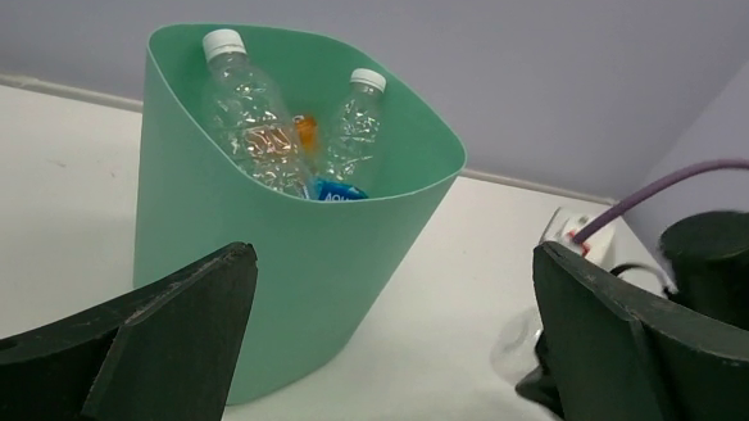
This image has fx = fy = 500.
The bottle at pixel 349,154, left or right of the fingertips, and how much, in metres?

left: 0.050 metres

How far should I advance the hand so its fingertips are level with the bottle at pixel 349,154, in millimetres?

224 millimetres

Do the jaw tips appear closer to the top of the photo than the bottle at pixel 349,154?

no

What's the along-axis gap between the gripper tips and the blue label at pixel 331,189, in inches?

7.2 inches

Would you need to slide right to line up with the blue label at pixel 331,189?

no

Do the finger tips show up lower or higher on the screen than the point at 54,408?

higher

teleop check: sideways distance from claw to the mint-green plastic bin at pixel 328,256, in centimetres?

left: 4.8 centimetres

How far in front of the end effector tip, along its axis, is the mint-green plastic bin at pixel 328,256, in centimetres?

9.0 centimetres

